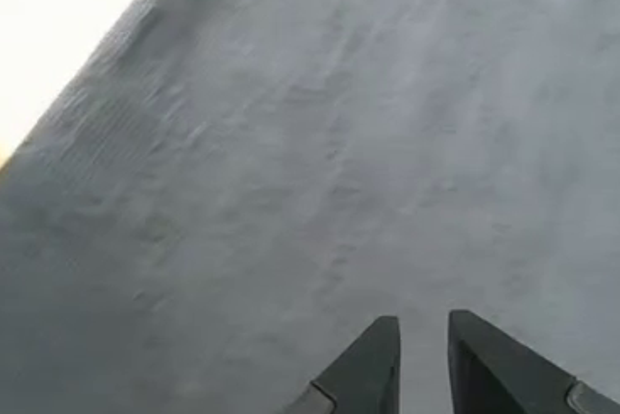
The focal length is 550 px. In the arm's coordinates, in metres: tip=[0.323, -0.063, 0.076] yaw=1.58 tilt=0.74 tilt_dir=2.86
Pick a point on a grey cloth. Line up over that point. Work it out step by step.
Grey cloth: pixel (514, 136)
Where the gripper would land: (349, 382)
Offset right in the picture ≈ 0.069 m
Offset up in the picture ≈ 0.103 m
Picture right, in the arm's axes = (cos(yaw), sin(yaw)) = (cos(1.58), sin(1.58)) = (-0.009, 1.000)
Picture up, in the arm's axes = (-sin(yaw), cos(yaw)) = (-1.000, -0.009)
Move = offset right × picture right + offset up × picture up = 0.069 × (-0.009, 1.000) + 0.103 × (-1.000, -0.009) = (-0.104, 0.068) m
New position = tip + move = (0.323, -0.063) + (-0.104, 0.068) = (0.219, 0.005) m
Length of the move = √((-0.104)² + 0.068²) = 0.124 m
Lined up before the move (within 0.02 m)? 0.124 ≥ 0.02, so no
